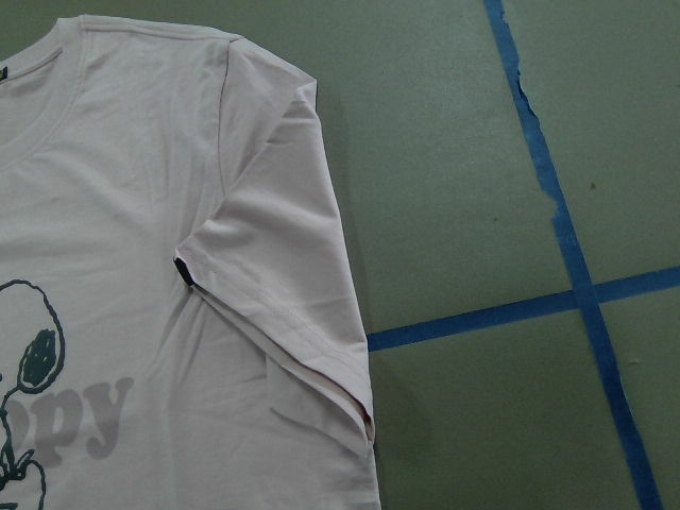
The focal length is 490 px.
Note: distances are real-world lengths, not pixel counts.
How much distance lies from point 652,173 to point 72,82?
0.39 meters

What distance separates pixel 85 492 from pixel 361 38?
33.2 centimetres

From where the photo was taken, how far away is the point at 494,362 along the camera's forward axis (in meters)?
0.26

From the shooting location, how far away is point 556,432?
250mm

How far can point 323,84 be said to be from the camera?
322mm

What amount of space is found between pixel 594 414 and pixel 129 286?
28.1cm

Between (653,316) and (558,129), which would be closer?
(653,316)

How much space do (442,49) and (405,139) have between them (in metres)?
0.06

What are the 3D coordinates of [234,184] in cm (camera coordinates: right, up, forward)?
(-6.8, 4.4, 31.2)

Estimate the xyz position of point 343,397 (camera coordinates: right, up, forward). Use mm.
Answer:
(1, -76, 258)

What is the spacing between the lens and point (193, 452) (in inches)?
11.27

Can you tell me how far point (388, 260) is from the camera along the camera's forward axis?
0.29m

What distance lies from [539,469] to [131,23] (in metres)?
0.40

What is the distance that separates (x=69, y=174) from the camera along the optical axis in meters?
0.35

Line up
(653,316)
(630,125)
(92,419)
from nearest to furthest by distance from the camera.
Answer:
(653,316) → (630,125) → (92,419)

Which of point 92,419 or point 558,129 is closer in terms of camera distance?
point 558,129

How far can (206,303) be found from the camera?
30.5 cm

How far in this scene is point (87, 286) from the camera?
0.33 metres

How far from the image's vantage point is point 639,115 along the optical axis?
0.903ft

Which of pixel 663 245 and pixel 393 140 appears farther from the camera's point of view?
pixel 393 140

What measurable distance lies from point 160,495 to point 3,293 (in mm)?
179

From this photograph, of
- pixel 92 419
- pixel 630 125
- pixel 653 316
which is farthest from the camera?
pixel 92 419

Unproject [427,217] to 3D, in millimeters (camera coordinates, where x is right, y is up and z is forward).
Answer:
(51, 21, 288)
